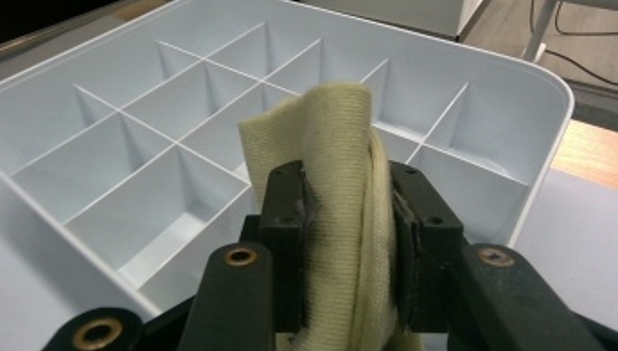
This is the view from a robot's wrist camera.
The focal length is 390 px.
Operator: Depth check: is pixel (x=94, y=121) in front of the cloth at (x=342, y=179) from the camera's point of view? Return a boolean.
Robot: False
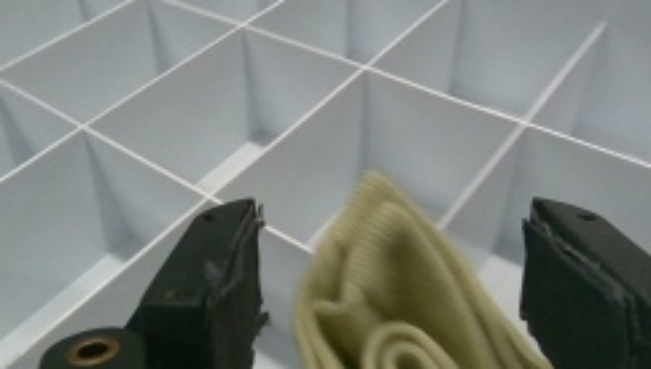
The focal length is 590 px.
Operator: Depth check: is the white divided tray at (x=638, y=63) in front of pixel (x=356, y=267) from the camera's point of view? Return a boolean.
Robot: False
